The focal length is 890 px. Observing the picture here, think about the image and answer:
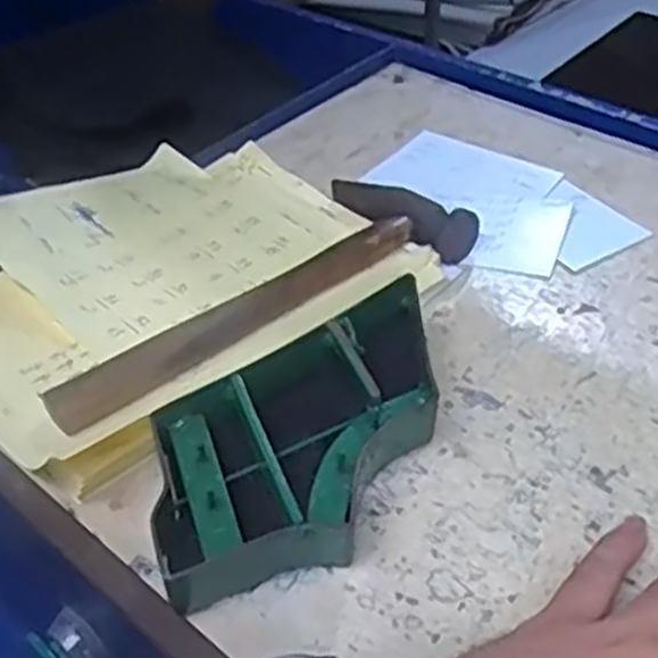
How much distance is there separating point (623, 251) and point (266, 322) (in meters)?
0.21

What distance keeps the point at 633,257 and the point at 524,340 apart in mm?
95

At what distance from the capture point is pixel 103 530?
1.241ft

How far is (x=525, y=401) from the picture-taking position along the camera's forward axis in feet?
1.38

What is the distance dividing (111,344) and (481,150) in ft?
0.93

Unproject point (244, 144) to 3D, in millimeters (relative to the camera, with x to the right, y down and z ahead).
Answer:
(-55, -119, 574)

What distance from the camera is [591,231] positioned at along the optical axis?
514 mm

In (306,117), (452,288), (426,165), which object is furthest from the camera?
(306,117)

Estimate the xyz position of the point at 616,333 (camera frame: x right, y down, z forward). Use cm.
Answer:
(14.5, 0.2, 45.2)

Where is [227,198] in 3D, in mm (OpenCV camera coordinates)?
(-62, -80, 544)

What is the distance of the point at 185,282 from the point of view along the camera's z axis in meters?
0.48

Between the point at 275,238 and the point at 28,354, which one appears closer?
the point at 28,354

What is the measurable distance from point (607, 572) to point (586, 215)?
0.846ft

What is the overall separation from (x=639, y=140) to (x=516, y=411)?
0.878 feet

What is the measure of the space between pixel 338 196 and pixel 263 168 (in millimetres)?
60

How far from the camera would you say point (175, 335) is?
0.43m

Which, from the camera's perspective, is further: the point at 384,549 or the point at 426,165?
the point at 426,165

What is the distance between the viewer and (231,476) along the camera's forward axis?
0.37 meters

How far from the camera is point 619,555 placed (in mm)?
335

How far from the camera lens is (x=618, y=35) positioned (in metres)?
1.97

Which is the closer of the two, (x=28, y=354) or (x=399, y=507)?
(x=399, y=507)

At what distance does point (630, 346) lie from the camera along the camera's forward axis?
17.54 inches

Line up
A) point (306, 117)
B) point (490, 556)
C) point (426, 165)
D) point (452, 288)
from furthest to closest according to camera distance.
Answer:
point (306, 117), point (426, 165), point (452, 288), point (490, 556)
